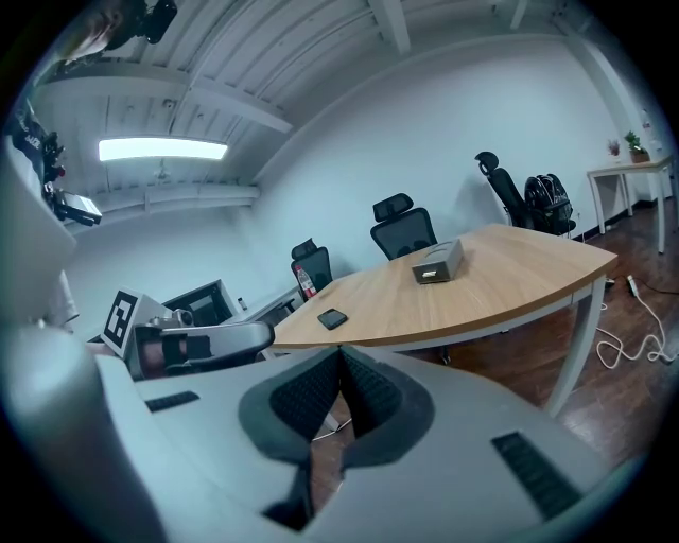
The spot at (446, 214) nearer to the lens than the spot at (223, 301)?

yes

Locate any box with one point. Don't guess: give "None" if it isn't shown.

(437, 262)

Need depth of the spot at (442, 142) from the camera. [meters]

approx. 1.23 m

